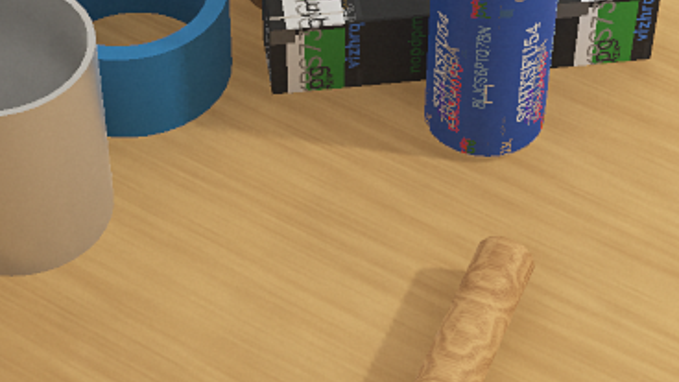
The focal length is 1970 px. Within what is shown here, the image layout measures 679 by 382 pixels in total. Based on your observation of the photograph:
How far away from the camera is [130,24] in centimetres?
93.7

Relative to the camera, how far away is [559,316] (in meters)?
0.816

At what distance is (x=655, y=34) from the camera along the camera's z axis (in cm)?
93.3

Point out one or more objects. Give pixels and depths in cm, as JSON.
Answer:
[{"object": "box", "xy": [393, 17], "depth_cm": 88.0}]

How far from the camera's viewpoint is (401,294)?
824mm

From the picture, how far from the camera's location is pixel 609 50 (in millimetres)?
913

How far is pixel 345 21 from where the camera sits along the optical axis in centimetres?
87.8
